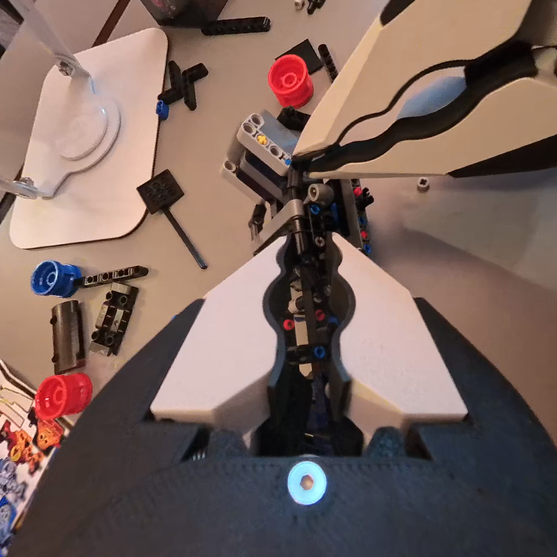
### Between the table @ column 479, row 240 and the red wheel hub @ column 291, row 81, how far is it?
approx. 18.2 cm

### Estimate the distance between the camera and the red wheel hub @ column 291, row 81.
approx. 23.5 cm

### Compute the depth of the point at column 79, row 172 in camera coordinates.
approx. 31.8 cm

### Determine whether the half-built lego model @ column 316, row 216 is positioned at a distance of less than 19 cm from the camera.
yes

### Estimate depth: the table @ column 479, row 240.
approx. 17.5 cm

